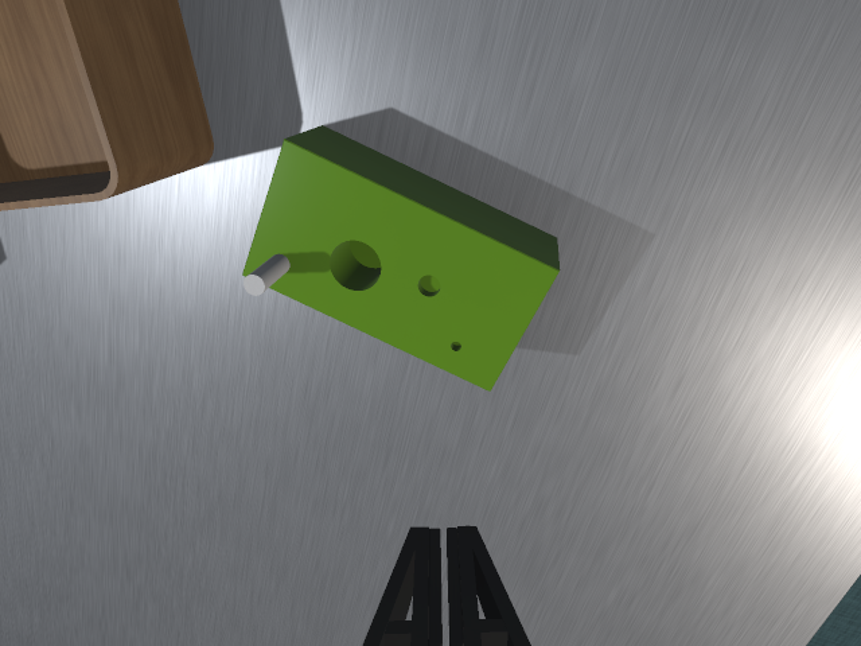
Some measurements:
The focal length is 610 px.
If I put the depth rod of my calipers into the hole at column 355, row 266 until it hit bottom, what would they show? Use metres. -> 0.033 m.
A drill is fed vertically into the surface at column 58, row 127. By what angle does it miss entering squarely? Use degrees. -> 0 deg.
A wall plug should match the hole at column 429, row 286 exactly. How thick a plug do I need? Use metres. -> 0.010 m.
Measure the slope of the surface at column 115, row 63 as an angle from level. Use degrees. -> 90 deg.
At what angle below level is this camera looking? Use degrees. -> 64 deg.
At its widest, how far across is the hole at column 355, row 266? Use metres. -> 0.024 m.
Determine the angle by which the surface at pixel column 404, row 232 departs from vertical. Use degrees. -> 90 deg.
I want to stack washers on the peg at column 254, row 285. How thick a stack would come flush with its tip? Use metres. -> 0.029 m.
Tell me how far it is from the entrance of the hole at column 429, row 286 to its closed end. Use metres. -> 0.006 m.
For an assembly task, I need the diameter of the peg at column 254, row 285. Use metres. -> 0.010 m.
